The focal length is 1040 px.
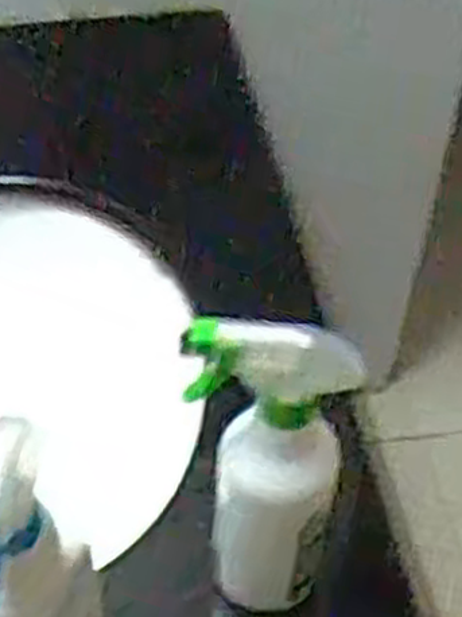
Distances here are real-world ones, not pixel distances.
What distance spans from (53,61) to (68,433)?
386mm

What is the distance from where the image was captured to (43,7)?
115.9cm

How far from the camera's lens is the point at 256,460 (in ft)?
1.903

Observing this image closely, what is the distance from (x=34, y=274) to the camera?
96.7 cm

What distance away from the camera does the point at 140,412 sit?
0.927 m

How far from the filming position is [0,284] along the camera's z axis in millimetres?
962

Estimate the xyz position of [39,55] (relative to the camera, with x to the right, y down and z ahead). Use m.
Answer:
(-0.192, -0.253, 1.043)

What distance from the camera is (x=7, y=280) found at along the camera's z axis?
37.90 inches

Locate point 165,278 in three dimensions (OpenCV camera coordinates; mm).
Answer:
(-60, -27, 937)

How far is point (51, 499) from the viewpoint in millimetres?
932

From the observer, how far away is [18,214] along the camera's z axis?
3.179ft

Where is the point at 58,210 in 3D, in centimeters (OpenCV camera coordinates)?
(-16.1, -9.1, 97.0)

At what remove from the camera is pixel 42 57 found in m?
1.045
